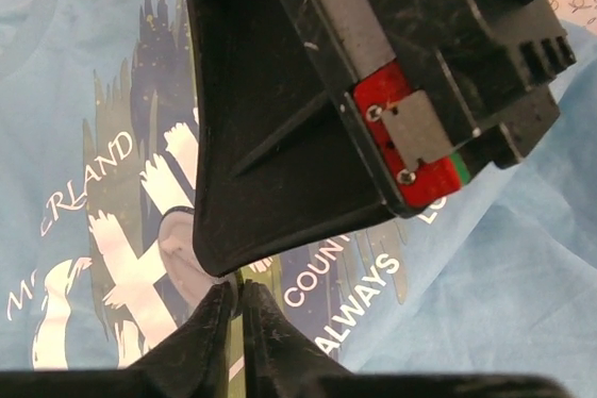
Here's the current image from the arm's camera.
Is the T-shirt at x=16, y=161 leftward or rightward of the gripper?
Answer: The lateral correction needed for the T-shirt at x=16, y=161 is to the left.
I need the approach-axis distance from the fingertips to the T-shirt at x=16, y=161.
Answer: The forward offset of the T-shirt at x=16, y=161 from the gripper's fingertips along the approach axis is 16.4 centimetres.
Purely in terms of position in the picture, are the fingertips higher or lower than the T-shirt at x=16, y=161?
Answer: In the picture, the fingertips appear lower than the T-shirt at x=16, y=161.
